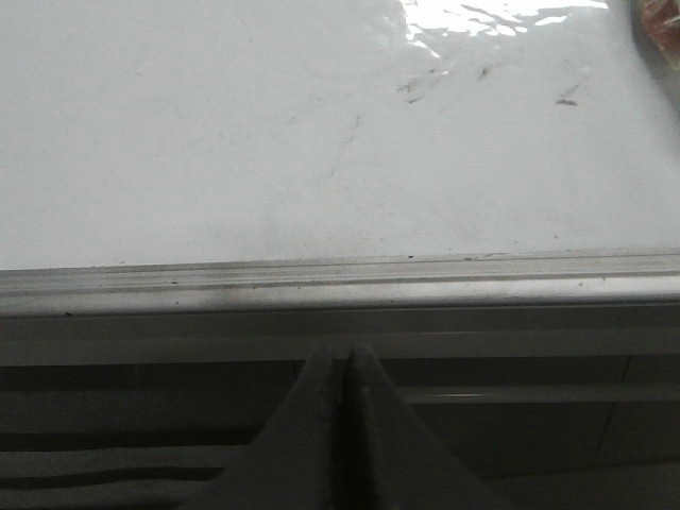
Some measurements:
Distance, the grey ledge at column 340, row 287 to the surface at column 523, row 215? 80 mm
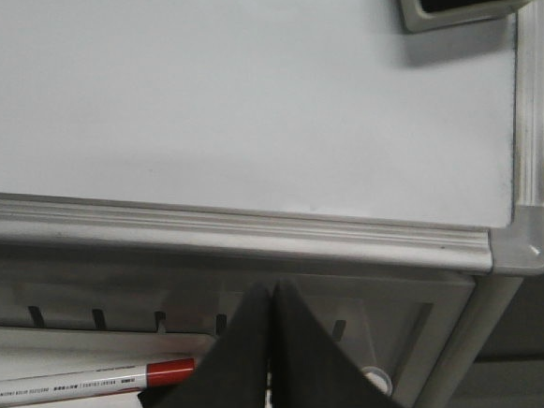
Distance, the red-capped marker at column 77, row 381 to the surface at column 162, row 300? 75 mm
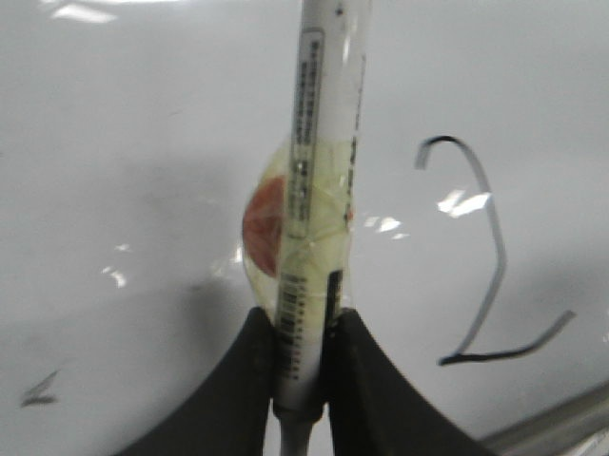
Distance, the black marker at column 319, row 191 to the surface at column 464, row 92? 143 mm
